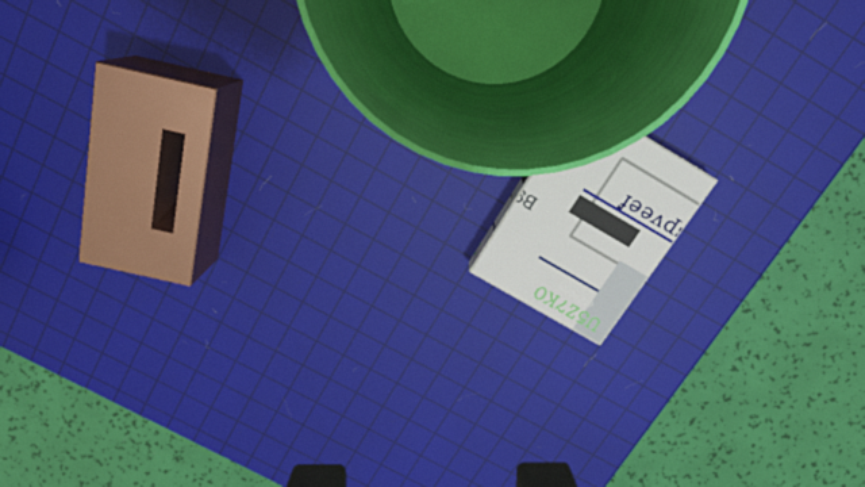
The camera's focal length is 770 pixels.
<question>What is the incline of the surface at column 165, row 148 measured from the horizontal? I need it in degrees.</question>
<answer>~88°</answer>
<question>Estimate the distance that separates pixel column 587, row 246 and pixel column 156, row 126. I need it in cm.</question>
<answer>~17 cm</answer>
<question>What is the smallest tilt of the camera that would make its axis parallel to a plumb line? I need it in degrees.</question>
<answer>~17°</answer>
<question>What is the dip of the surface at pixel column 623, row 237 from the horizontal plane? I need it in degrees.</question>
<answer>~0°</answer>
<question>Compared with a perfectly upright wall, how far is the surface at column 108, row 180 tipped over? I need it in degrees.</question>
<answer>~90°</answer>
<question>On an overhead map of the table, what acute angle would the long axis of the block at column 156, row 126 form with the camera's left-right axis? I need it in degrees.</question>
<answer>~78°</answer>
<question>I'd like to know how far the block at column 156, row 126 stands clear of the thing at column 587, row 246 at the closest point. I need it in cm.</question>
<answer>~10 cm</answer>
